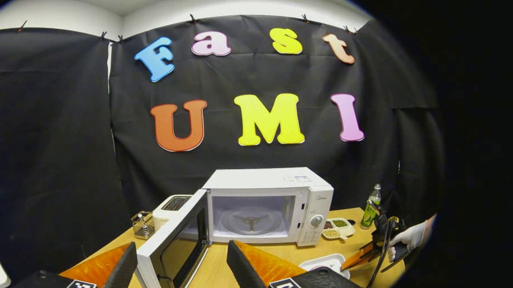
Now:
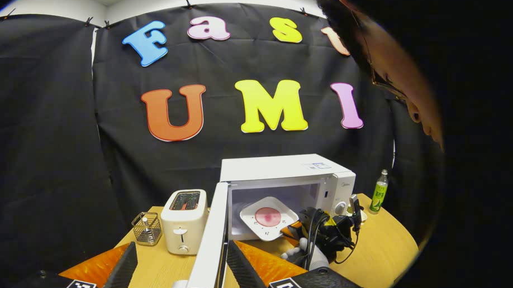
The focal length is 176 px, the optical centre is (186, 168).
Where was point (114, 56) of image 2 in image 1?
[128, 71]
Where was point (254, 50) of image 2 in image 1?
[254, 64]
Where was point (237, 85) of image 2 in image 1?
[236, 100]
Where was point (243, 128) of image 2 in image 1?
[240, 141]
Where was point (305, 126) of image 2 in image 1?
[302, 139]
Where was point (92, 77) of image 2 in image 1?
[108, 90]
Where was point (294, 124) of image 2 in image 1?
[290, 138]
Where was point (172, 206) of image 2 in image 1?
[164, 207]
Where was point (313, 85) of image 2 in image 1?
[312, 97]
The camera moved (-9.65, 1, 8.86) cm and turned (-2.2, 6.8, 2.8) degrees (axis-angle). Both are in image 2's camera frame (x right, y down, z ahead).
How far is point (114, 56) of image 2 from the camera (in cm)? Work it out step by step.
In image 1: (128, 71)
Lens distortion: too large to triangulate
Estimated depth ≈ 68.7 cm
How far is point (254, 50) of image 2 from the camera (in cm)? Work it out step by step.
In image 1: (254, 64)
Lens distortion: too large to triangulate
Estimated depth ≈ 62.9 cm
